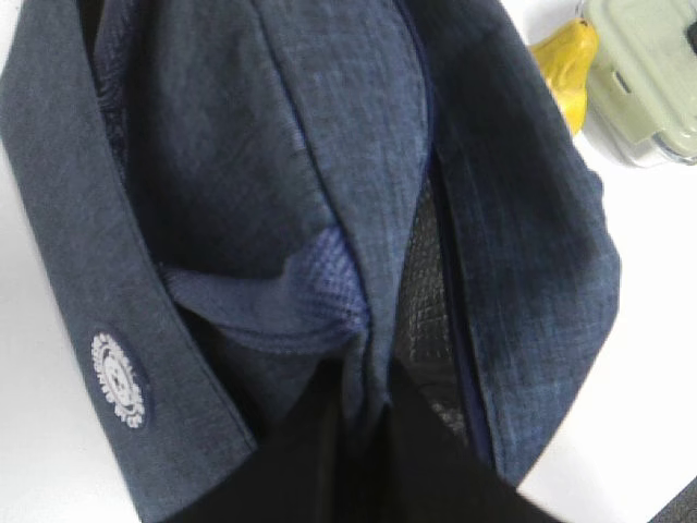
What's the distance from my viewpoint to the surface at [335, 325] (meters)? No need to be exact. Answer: That's 0.10 m.
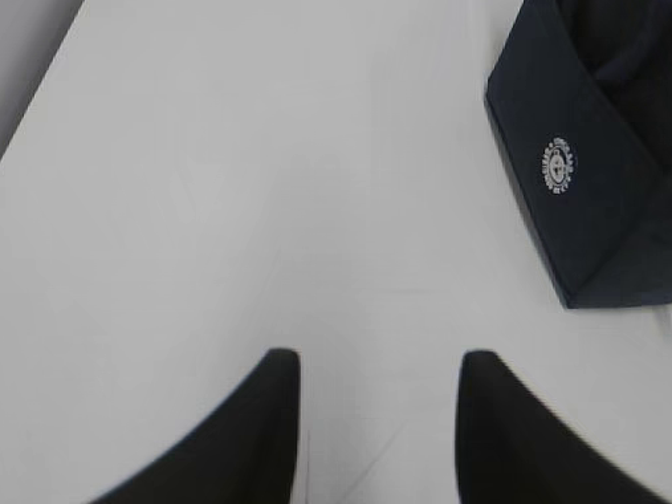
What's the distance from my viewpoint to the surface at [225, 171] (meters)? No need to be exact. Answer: That's 0.41 m.
